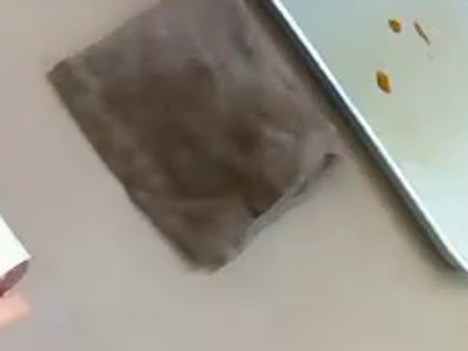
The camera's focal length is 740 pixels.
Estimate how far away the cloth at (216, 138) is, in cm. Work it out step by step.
Physical span ≈ 16.3 cm
Endpoints: (132, 22), (273, 216)
Span in pixels = √((273 - 132)² + (216 - 22)²) = 240 px
Depth = focal length × physical span / span in pixels = 740 × 16.3 / 240 = 50.3 cm
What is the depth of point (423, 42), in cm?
67.4
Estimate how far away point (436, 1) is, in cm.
70.8
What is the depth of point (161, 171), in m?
0.450
